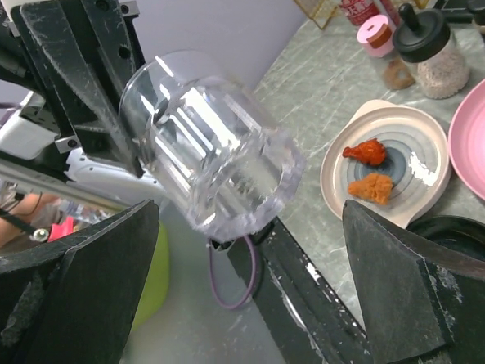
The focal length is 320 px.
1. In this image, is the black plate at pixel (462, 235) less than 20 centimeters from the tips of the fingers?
no
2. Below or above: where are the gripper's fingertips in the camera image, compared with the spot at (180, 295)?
above
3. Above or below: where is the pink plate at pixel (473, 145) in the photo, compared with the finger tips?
above
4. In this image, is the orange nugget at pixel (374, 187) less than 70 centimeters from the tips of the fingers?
yes
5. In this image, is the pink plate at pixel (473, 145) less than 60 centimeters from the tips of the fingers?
yes
